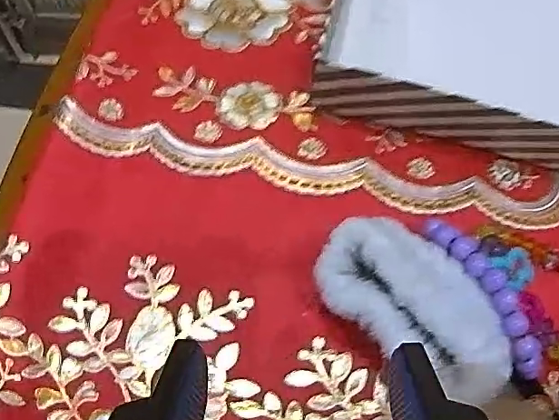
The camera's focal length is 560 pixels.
Query: Would the test x > width / 2 evaluate to true for the white fluffy scrunchie?
Result: Yes
Query: Reading the photo left to right like a line of English text, do you come to the white fluffy scrunchie after or before the photo's centre?
Result: After
